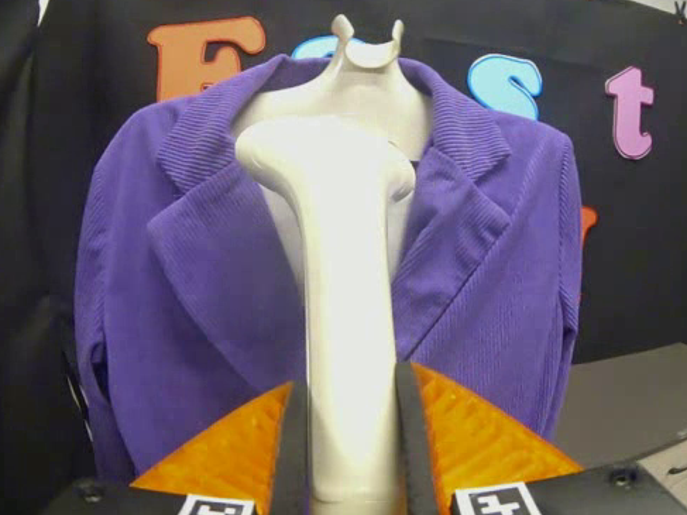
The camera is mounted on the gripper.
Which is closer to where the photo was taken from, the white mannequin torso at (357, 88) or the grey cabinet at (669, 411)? the white mannequin torso
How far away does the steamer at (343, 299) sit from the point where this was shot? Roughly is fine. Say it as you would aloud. fourteen centimetres
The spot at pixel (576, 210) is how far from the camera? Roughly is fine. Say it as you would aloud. thirty-nine centimetres
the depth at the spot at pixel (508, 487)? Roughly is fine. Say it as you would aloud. seven centimetres
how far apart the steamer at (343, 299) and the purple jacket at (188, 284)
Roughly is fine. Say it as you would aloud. twenty-one centimetres
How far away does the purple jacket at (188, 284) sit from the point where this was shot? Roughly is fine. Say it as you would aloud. thirty-three centimetres
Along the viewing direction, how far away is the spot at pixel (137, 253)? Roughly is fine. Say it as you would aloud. thirty-three centimetres
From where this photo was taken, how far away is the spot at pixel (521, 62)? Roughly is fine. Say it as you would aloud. one hundred two centimetres
